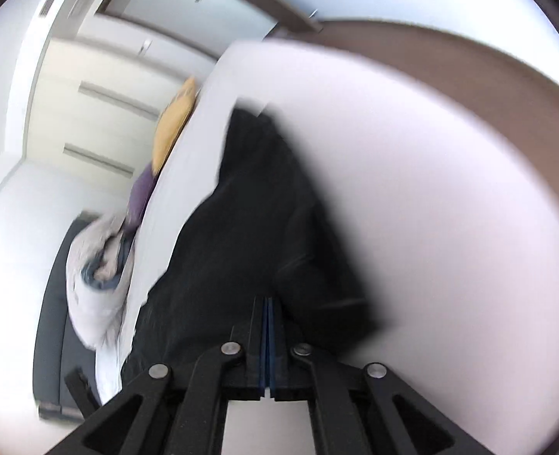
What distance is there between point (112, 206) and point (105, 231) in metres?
1.71

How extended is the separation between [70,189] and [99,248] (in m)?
1.92

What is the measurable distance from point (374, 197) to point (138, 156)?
293.8cm

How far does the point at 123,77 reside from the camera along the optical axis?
1.62m

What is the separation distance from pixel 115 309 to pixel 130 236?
16.11 inches

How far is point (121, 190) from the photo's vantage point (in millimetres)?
2479

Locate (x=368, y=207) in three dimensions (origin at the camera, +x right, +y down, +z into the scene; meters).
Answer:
(0.063, -0.015, 0.159)

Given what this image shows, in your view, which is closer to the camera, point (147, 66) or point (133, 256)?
point (133, 256)

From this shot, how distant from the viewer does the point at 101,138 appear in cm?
194.1

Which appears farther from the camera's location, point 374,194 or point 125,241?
point 125,241

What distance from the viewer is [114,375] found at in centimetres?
76.2

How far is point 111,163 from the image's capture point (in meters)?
2.21

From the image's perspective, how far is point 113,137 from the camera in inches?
79.81

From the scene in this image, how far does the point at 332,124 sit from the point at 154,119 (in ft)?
8.72

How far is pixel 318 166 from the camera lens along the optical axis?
211 millimetres

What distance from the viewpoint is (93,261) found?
751 mm

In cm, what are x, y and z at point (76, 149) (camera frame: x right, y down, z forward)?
(-226.0, -91.8, 182.5)

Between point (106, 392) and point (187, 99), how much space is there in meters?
1.51

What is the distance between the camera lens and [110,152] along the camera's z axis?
2127 mm

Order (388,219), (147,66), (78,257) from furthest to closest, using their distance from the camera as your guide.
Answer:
(147,66) > (78,257) > (388,219)

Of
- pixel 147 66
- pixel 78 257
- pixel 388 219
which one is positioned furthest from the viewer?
pixel 147 66

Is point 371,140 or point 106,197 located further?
point 106,197

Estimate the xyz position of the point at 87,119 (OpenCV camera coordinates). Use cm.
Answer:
(-200.3, -117.5, 168.4)
